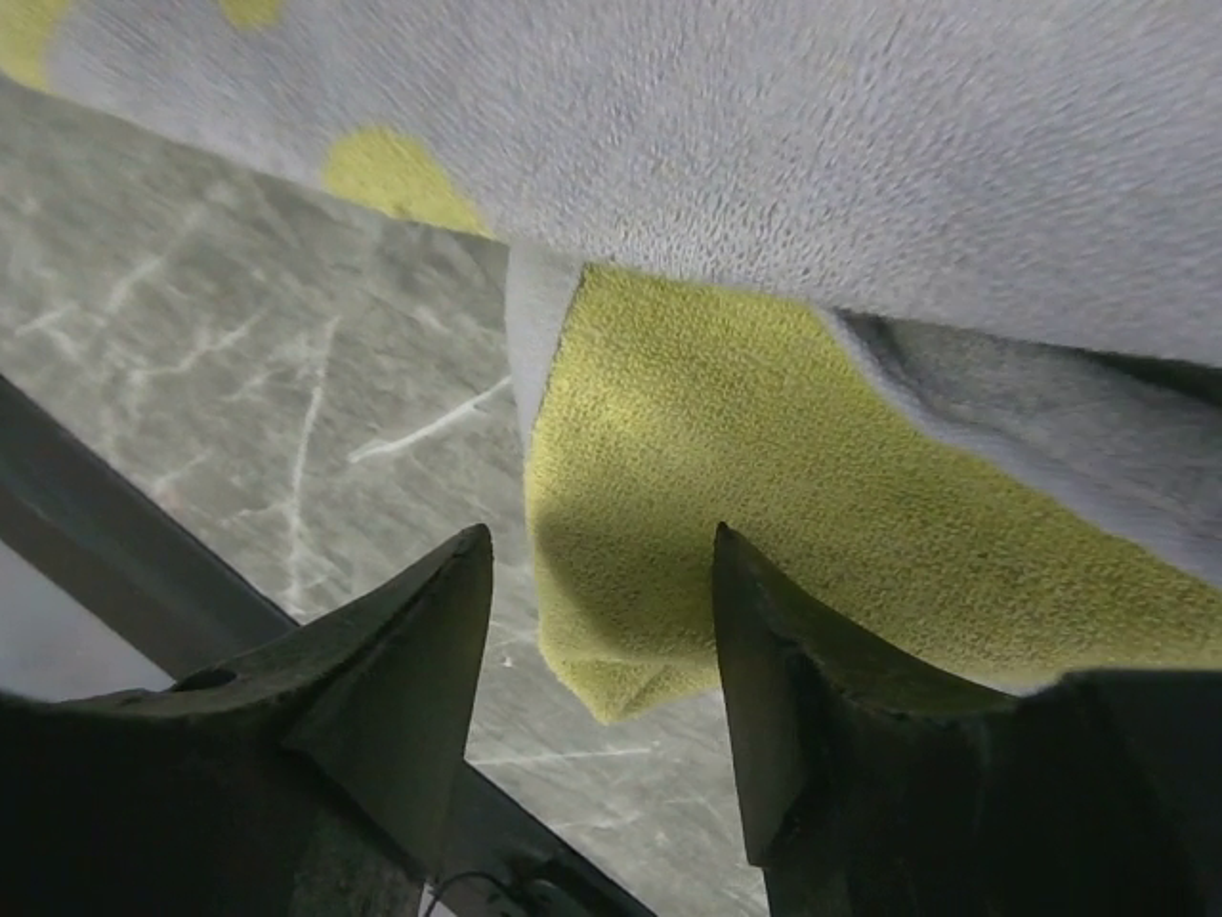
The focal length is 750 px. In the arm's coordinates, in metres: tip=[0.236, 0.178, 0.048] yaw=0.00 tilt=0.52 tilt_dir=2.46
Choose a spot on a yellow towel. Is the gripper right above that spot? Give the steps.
Yellow towel: at (701, 405)
Where the gripper would land: (615, 525)
Offset right in the image ~ 0.014 m
Offset up in the image ~ 0.027 m
Image right, in the arm's axes = (cos(yaw), sin(yaw)) = (cos(0.00), sin(0.00)) = (1.000, 0.000)
Image up, in the arm's axes = (-sin(yaw), cos(yaw)) = (0.000, 1.000)
Move = offset right * image right + offset up * image up = 0.014 * (1.000, 0.000) + 0.027 * (0.000, 1.000) = (0.014, 0.027) m
Goal = tip + move = (0.236, 0.178) + (0.014, 0.027) = (0.250, 0.205) m
Length of the move = sqrt(0.014**2 + 0.027**2) = 0.030 m
Lined up (within 0.02 m)? 0.030 >= 0.02, so no
